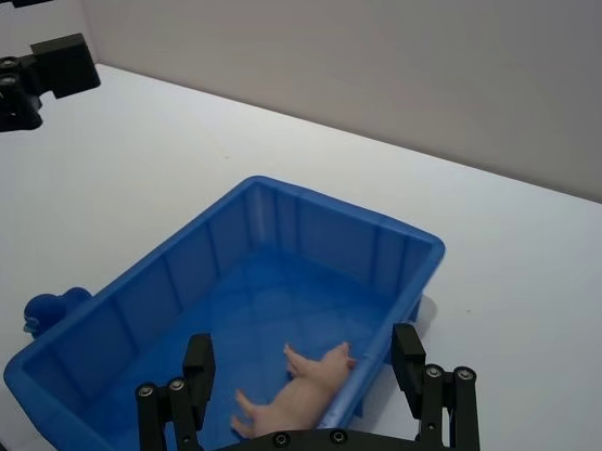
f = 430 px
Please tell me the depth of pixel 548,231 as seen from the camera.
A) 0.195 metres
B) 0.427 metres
B)
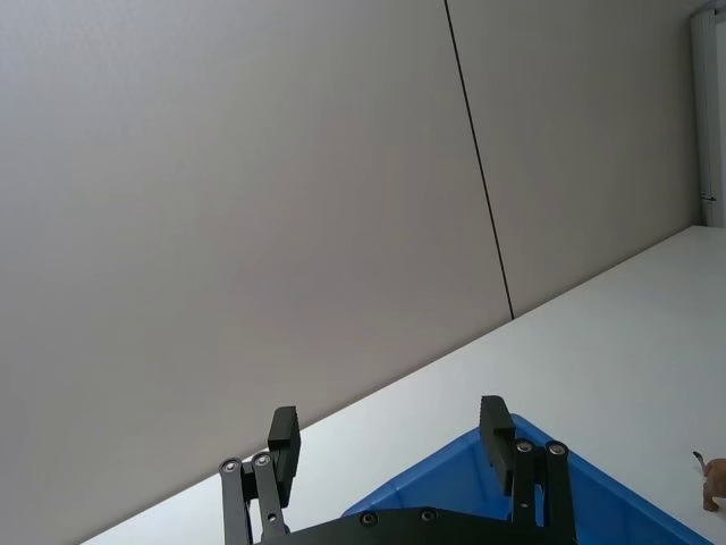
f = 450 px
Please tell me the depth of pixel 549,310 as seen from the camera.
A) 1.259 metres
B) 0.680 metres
B)
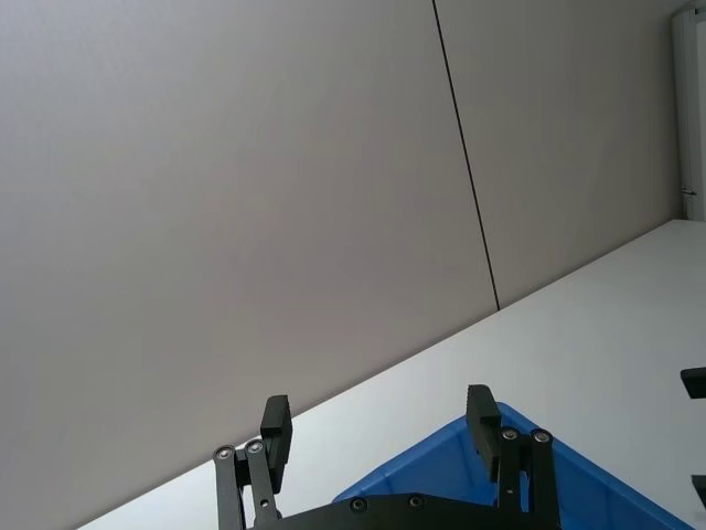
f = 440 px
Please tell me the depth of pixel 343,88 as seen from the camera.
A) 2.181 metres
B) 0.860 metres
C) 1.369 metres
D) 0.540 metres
D)
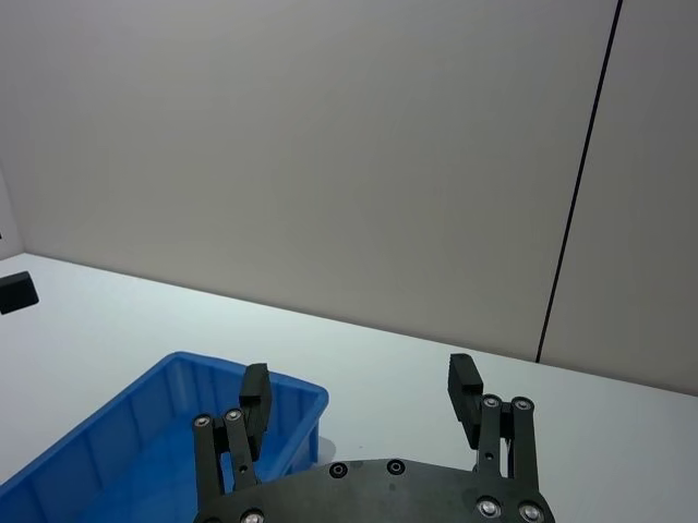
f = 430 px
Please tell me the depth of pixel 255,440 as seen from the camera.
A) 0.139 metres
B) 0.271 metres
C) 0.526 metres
A)
